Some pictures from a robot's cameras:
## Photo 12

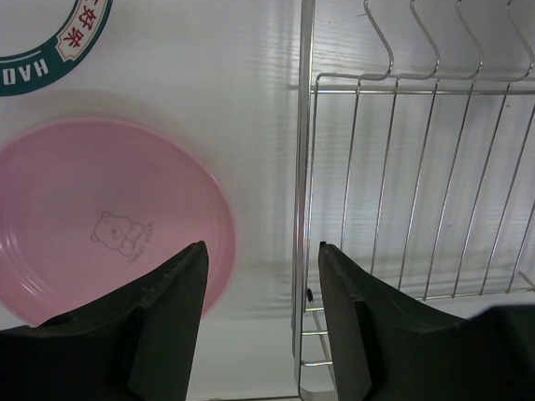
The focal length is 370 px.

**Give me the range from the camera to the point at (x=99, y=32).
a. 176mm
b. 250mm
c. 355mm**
b. 250mm

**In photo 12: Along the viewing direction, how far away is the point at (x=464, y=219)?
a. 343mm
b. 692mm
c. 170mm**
a. 343mm

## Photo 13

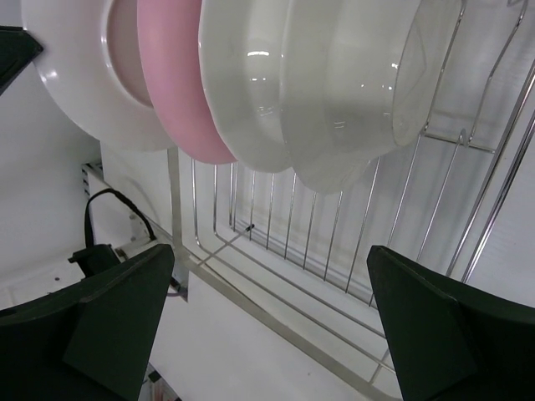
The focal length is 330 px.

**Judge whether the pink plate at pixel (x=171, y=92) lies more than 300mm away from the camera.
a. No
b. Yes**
a. No

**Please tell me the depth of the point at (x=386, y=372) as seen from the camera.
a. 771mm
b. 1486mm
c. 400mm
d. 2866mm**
c. 400mm

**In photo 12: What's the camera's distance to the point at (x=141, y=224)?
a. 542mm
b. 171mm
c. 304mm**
c. 304mm

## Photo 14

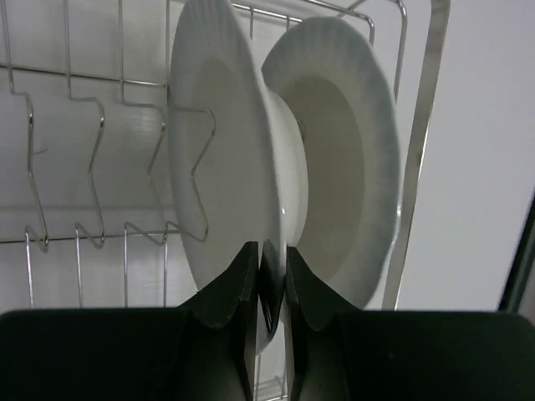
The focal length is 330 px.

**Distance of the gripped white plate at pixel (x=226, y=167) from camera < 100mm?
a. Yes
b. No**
b. No

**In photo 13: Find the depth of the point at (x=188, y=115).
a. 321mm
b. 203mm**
b. 203mm

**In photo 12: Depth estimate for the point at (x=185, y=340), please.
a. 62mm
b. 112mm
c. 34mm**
b. 112mm

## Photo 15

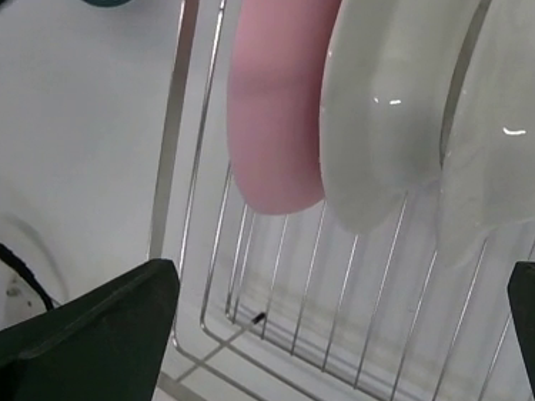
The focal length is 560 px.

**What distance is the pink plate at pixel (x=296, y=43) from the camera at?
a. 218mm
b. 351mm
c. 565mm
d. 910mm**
a. 218mm

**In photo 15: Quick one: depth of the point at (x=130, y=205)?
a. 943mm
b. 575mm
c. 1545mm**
b. 575mm

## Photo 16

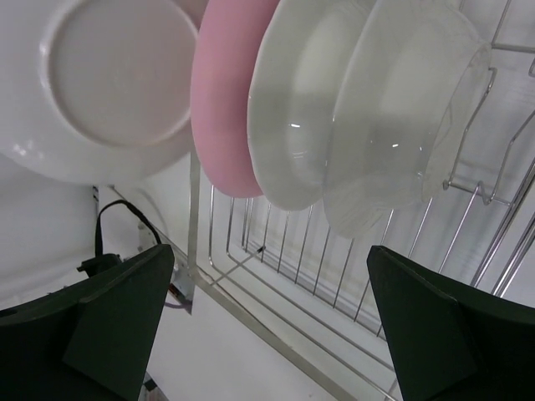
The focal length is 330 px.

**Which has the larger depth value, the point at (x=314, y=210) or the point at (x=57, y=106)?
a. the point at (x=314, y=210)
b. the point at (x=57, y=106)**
a. the point at (x=314, y=210)

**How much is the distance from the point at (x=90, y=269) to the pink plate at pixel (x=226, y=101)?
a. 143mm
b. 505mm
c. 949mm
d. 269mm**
b. 505mm

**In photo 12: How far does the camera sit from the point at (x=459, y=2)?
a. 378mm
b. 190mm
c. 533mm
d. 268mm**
d. 268mm

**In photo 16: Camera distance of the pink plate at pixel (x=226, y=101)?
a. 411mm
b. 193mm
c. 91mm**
b. 193mm

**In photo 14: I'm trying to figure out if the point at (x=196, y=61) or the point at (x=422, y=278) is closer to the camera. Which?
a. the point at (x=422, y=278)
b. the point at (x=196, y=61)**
b. the point at (x=196, y=61)

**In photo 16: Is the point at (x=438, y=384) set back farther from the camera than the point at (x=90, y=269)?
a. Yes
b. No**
b. No

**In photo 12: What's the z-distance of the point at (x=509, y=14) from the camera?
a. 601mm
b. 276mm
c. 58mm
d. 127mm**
b. 276mm

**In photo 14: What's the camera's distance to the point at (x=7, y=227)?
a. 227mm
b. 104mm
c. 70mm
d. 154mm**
a. 227mm

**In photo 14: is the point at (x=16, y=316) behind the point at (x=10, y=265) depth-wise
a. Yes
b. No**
b. No

